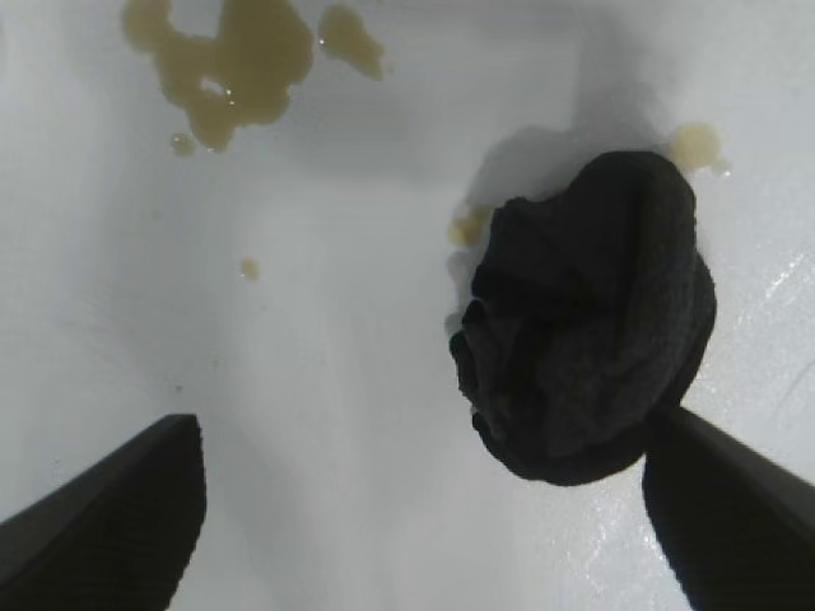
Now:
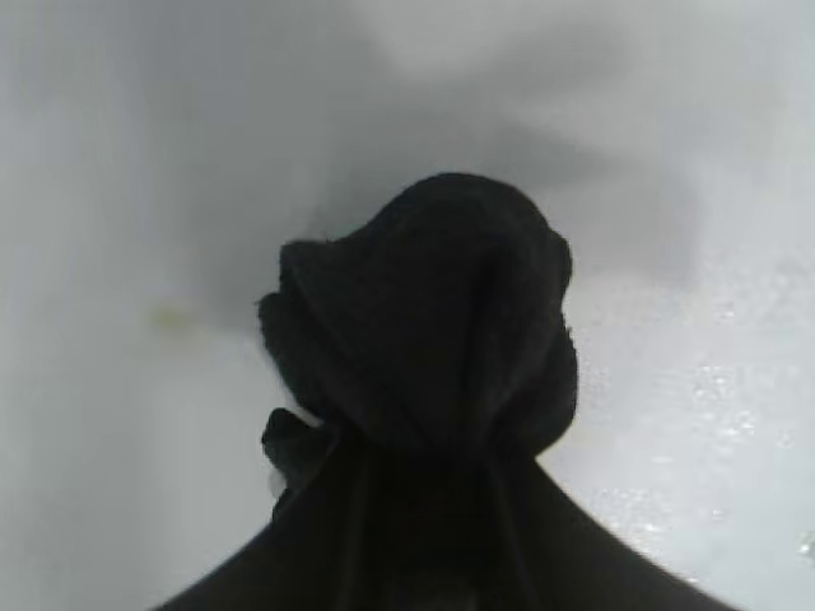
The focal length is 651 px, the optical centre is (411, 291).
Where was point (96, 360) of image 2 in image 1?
[95, 50]
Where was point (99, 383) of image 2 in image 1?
[100, 71]
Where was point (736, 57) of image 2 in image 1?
out of view
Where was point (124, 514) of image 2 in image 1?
[133, 187]
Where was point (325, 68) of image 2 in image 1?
out of view
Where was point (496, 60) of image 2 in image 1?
out of view
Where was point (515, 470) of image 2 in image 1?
on the gripper
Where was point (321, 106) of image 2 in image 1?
out of view
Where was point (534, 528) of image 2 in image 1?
on the gripper
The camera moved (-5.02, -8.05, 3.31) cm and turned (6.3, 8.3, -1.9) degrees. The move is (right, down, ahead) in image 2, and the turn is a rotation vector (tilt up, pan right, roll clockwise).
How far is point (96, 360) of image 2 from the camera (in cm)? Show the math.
Same point in image 1: (95, 50)
Lens distortion: small
With the camera's turn undone = (95, 50) rotated by (-6.3, -8.3, 1.9) degrees = (-9, 100)
Shift in y = 100 - 360 = -260 px
Pixels from centre = 100 - 291 = -191 px
Depth = (focal length * move down - pixels from centre * move ahead) / shift = (651 * (-8.05) - (-191) * 3.31) / (-260) = (-5240.55 - (-632.21)) / (-260) = -4608.34 / (-260) = 17.7 cm
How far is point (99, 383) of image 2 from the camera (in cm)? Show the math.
Same point in image 1: (100, 71)
Lens distortion: small
With the camera's turn undone = (100, 71) rotated by (-6.3, -8.3, 1.9) degrees = (-5, 121)
Shift in y = 121 - 383 = -262 px
Pixels from centre = 121 - 291 = -170 px
Depth = (focal length * move down - pixels from centre * move ahead) / shift = (651 * (-8.05) - (-170) * 3.31) / (-262) = (-5240.55 - (-562.7)) / (-262) = -4677.85 / (-262) = 17.9 cm
